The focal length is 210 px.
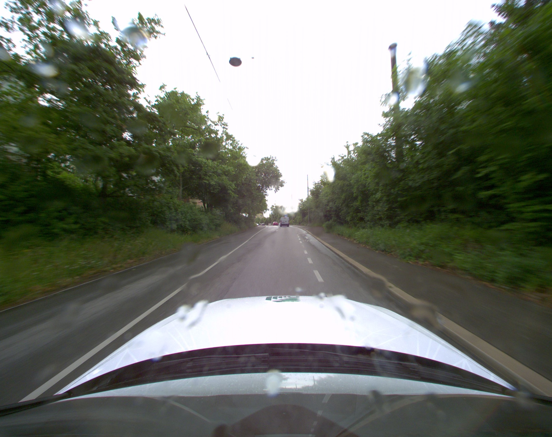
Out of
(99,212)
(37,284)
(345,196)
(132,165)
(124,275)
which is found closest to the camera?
(37,284)

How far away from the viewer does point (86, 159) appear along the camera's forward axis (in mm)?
6647

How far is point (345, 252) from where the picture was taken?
8290mm

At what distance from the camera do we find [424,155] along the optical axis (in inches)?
253

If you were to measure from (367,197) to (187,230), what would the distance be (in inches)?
505

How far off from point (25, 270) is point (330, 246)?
10276 millimetres

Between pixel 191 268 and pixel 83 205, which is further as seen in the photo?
pixel 83 205

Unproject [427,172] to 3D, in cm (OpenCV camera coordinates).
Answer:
(457, -136, 638)

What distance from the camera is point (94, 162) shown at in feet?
22.3

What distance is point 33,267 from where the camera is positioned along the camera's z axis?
5493 mm

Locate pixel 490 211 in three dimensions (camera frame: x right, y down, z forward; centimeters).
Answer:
(558, -15, 547)

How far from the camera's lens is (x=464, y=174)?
536 cm

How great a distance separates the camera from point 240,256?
886 cm

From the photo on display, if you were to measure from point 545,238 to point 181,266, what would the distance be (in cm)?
964

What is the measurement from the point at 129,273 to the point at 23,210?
4.61 m

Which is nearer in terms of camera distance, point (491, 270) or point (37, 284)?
point (491, 270)

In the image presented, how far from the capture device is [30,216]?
6888 millimetres

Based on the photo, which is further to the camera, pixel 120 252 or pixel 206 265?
pixel 120 252

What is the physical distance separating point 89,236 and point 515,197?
44.2 ft

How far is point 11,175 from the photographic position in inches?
265

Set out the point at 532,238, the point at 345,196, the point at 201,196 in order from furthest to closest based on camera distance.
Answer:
the point at 201,196 > the point at 345,196 > the point at 532,238

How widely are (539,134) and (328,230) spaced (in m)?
15.9

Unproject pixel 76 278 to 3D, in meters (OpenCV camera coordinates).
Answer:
(-5.92, 1.76, 6.02)
